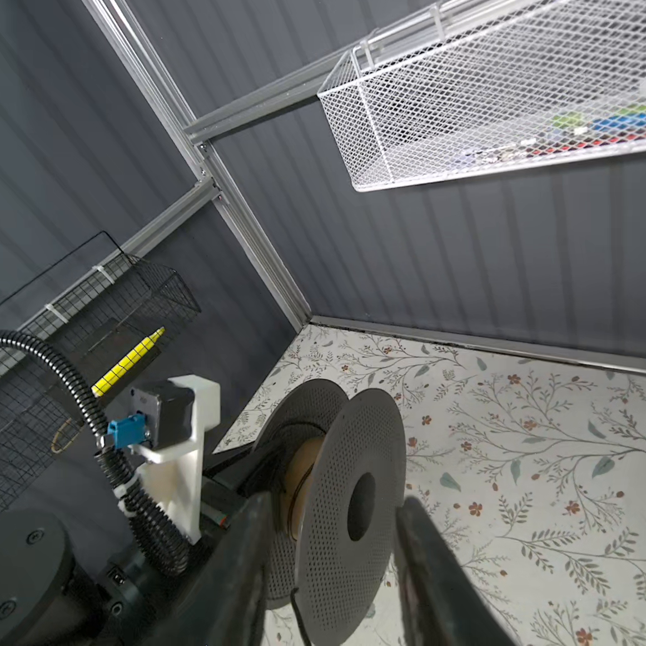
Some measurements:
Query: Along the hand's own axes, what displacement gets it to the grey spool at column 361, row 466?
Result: right 24 mm, then down 178 mm, then forward 170 mm
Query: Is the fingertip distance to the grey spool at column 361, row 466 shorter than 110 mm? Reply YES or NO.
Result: NO
